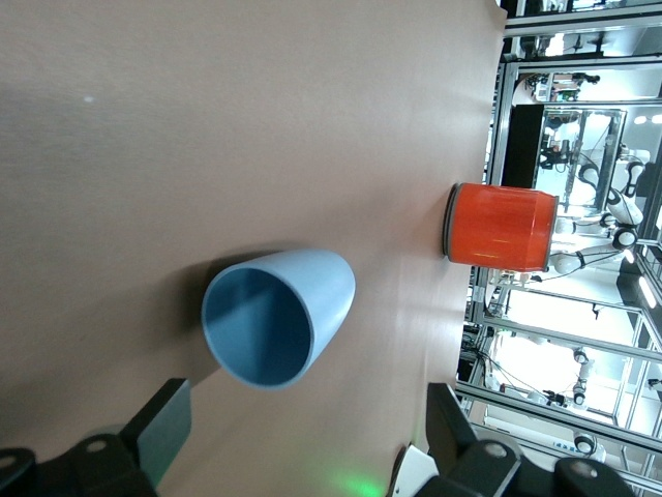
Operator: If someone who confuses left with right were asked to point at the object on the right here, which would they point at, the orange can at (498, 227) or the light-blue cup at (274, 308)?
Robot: The light-blue cup.
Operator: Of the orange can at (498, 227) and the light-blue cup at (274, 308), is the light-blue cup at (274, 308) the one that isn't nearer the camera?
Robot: No.
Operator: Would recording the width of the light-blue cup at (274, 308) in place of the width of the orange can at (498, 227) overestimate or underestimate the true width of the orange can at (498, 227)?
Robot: Underestimate.
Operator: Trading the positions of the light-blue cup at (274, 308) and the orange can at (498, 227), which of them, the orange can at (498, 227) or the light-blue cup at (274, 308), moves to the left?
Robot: The orange can.
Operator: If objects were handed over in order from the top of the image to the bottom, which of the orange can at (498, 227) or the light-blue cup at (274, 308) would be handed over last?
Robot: The light-blue cup.
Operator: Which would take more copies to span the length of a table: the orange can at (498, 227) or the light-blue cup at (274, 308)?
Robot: The light-blue cup.
